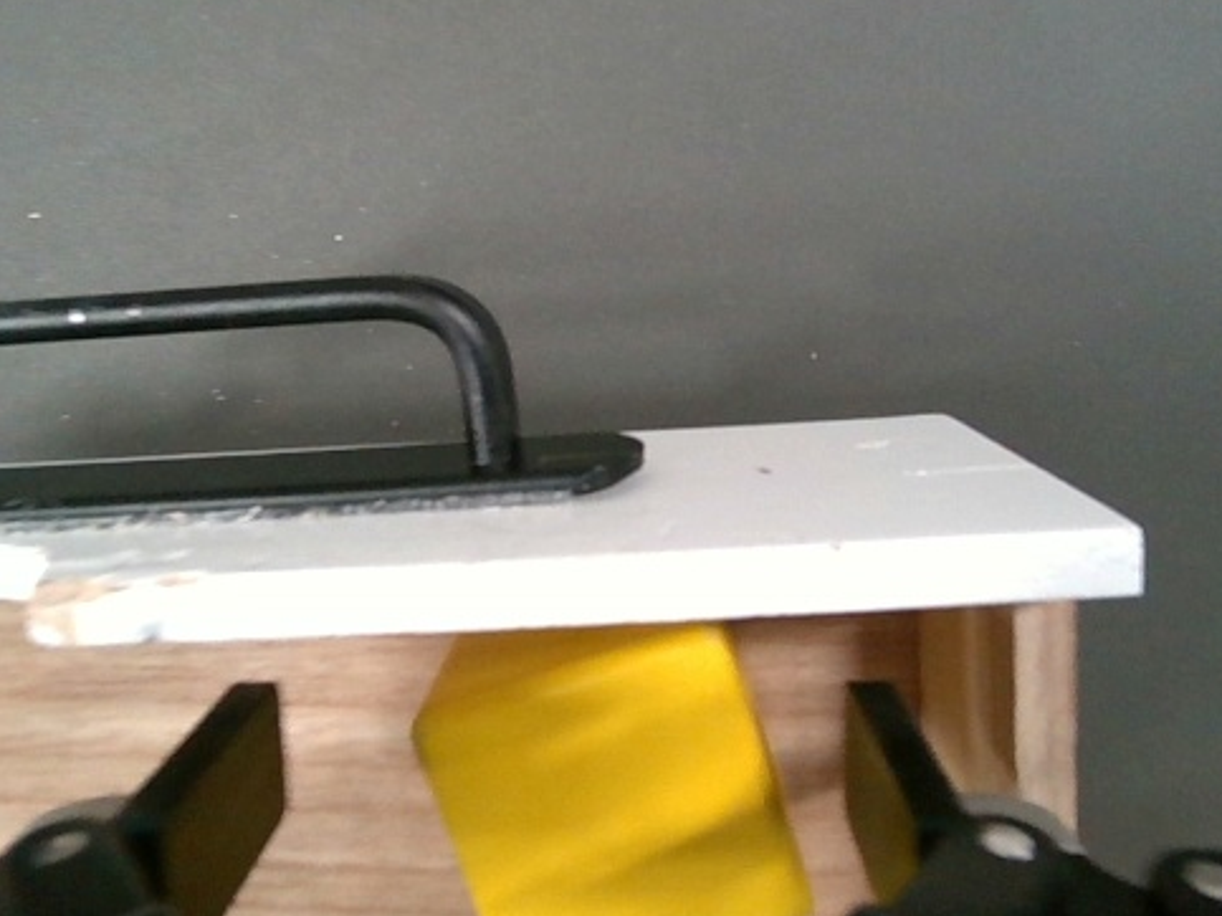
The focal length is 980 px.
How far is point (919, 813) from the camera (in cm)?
11.4
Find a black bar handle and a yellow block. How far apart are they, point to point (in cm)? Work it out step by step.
Black bar handle: at (431, 304), depth: about 14.9 cm
Yellow block: at (598, 760), depth: about 14.2 cm
Gap across the image: about 7.1 cm
Depth gap = 14.9 - 14.2 = 0.7 cm
Straight-line distance = sqrt(gap across the image^2 + depth gap^2) = sqrt(7.1^2 + 0.7^2) = 7.1 cm
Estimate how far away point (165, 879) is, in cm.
11.4
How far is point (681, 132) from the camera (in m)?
0.29
